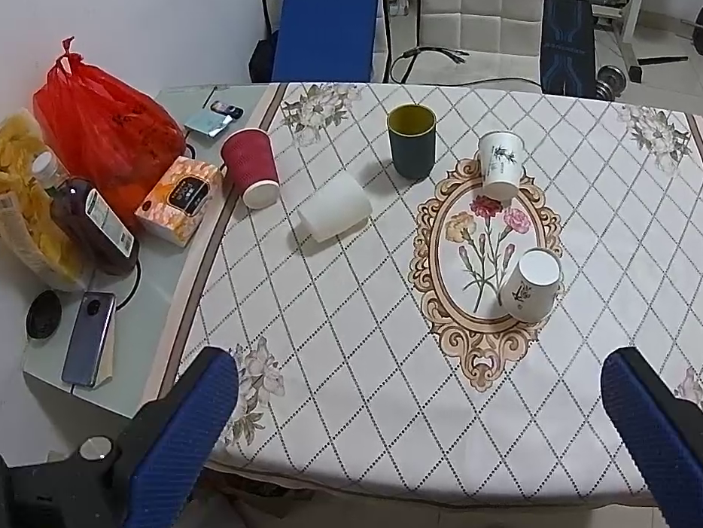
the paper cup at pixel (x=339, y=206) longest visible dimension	0.099 m
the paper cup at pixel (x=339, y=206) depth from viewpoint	0.651 m
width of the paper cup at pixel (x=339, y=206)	0.068 m
